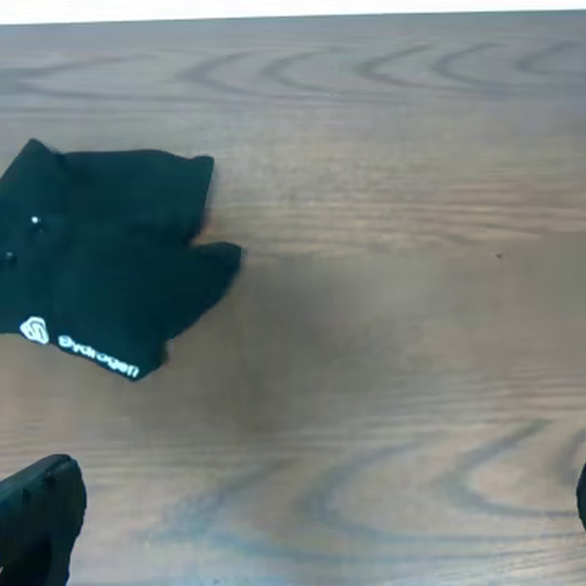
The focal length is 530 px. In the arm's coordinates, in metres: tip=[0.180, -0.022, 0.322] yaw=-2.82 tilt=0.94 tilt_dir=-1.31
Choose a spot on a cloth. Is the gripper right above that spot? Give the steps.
Cloth: pixel (67, 266)
Where the gripper would land: (288, 546)
Gap right in the picture: about -0.183 m
Gap up in the picture: about 0.193 m
Picture right, in the arm's axes = (cos(yaw), sin(yaw)) = (cos(-2.82), sin(-2.82)) = (-0.949, -0.316)
Picture up, in the arm's axes = (-sin(yaw), cos(yaw)) = (0.316, -0.949)
Move = gap right * picture right + gap up * picture up = -0.183 * (-0.949, -0.316) + 0.193 * (0.316, -0.949) = (0.235, -0.125) m
Goal = tip + move = (0.180, -0.022) + (0.235, -0.125) = (0.415, -0.147) m
Length of the move = sqrt(0.235^2 + (-0.125)^2) = 0.266 m
Lined up (within 0.02 m)? 0.266 >= 0.02, so no
